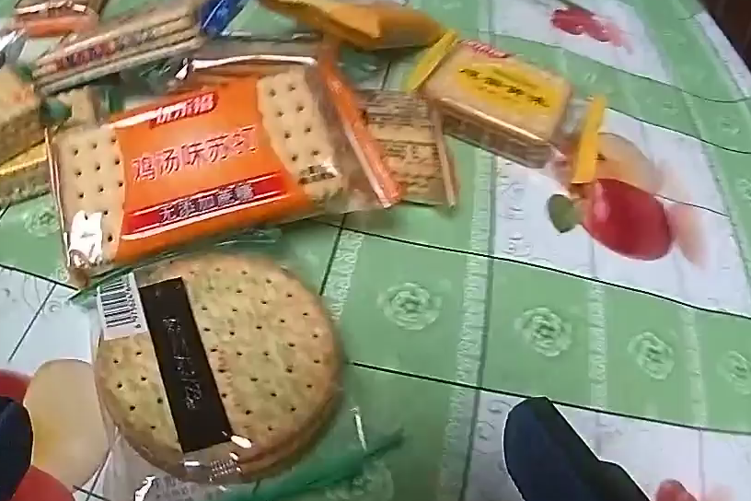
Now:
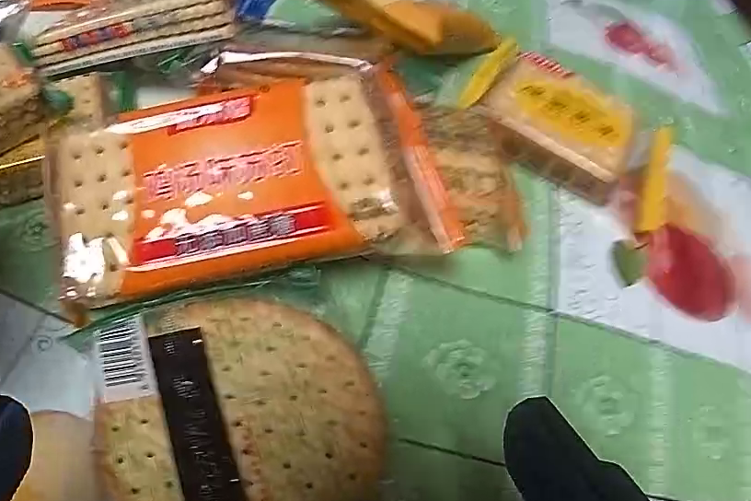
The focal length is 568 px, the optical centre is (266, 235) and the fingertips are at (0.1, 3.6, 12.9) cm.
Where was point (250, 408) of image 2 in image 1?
[224, 337]
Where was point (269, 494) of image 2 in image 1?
[240, 401]
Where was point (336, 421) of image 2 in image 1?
[294, 343]
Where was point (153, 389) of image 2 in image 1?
[144, 327]
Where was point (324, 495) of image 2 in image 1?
[285, 400]
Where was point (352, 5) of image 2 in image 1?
[304, 12]
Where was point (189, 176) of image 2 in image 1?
[167, 160]
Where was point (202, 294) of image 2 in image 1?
[183, 253]
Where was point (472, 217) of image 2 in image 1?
[411, 180]
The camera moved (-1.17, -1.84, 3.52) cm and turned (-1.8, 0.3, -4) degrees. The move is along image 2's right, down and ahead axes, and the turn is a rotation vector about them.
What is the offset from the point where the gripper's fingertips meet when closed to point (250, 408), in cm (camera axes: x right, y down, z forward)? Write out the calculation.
In image 1: (224, 337)
Lens distortion: small
With the camera's turn undone = (224, 337) rotated by (1.8, -0.3, 4) degrees = (215, 315)
Shift in y = 315 - 408 = -93 px
Pixels from centre = 315 - 235 = 80 px
Depth = (focal length × move down - pixels from centre × move ahead) / shift = (568 × (-1.84) - 80 × 3.52) / (-93) = (-1045.12 - 281.6) / (-93) = -1326.72 / (-93) = 14.3 cm
Right of the camera = (x - centre x) × depth / focal length = (250 - 266) × 14.3 / 568 = -0.4 cm
Down from the camera = (y - centre y) × depth / focal length = (408 - 235) × 14.3 / 568 = 4.4 cm
Offset = (right, down, depth) - fingertips = (-0.4, 4.4, 14.3) - (0.1, 3.6, 12.9) = (-0.5, 0.8, 1.4) cm
Between the fingers? maybe
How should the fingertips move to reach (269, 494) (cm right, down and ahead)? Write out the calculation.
In image 1: (240, 401)
Lens distortion: too large to triangulate
Depth ≈ 12.2 cm
Right of the camera ≈ 0.1 cm
Down from the camera ≈ 6.0 cm
Offset = (right, down, depth) - fingertips = (0.1, 6.0, 12.2) - (0.1, 3.6, 12.9) = (0.0, 2.4, -0.7) cm
Between the fingers? no
